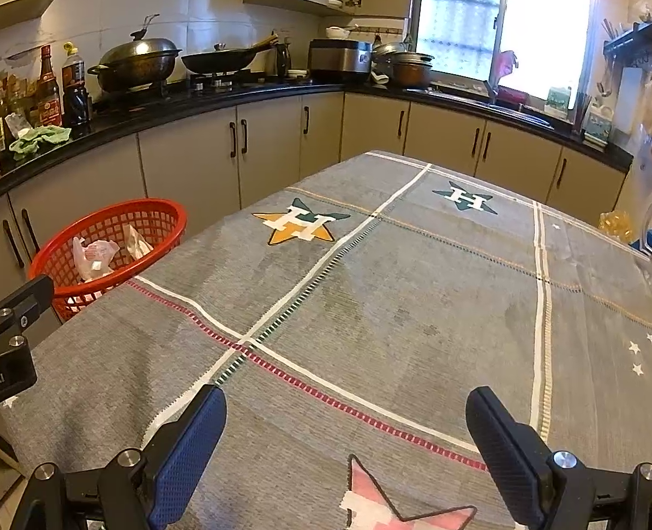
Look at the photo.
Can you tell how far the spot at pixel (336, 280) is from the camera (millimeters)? It's about 286 mm away.
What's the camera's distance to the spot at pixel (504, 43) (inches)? I'd estimate 57.6 in.
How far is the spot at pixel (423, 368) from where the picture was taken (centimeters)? 21.3 cm, roughly.
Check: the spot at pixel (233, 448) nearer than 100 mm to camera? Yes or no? No
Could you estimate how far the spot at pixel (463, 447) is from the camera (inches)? The camera is 6.4 in from the spot at pixel (463, 447).
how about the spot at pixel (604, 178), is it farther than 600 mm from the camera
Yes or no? Yes
